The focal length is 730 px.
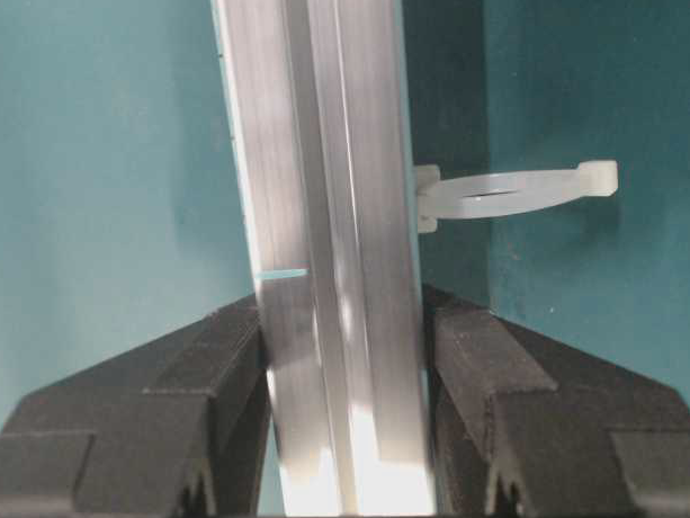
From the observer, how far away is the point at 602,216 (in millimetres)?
183

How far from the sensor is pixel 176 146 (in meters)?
0.178

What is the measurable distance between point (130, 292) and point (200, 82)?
57mm

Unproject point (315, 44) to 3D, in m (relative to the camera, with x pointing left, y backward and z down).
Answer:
(0.005, -0.119, -0.035)

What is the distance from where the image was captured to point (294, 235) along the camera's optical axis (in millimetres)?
124

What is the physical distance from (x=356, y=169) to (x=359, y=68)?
0.016 metres

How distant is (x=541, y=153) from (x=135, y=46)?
3.92 inches

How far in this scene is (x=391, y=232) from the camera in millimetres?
123

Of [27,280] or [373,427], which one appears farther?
[27,280]

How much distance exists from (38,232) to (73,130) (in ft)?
0.093

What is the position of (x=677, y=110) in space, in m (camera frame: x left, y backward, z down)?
(-0.079, -0.174, -0.035)

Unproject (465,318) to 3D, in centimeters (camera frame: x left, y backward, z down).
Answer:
(-2.0, -12.3, 1.0)

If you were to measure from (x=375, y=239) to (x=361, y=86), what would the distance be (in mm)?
25

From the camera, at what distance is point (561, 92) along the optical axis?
0.173 m

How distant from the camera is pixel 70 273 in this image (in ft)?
0.619

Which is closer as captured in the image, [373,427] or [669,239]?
[373,427]

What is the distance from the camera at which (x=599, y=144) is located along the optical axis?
17.7 cm

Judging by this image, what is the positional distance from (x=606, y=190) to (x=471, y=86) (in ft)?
0.129

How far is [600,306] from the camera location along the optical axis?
0.190 m

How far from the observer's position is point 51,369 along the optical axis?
197 mm
